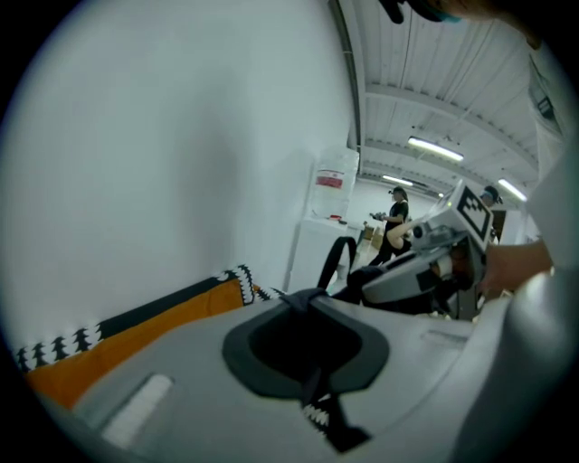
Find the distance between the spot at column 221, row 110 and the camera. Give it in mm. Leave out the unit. 281
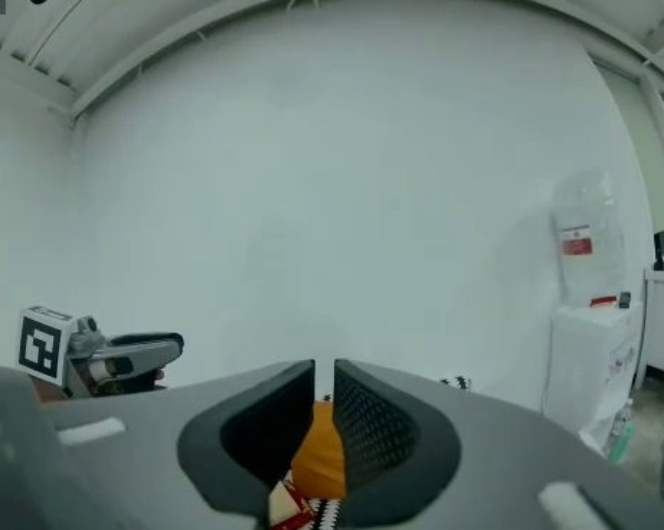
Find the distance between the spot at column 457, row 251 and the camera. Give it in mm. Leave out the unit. 838
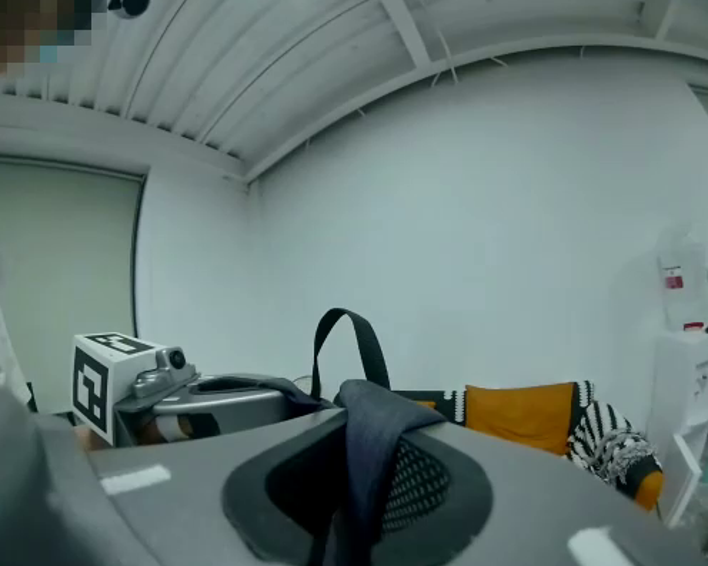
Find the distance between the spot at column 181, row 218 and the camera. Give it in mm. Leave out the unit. 1809
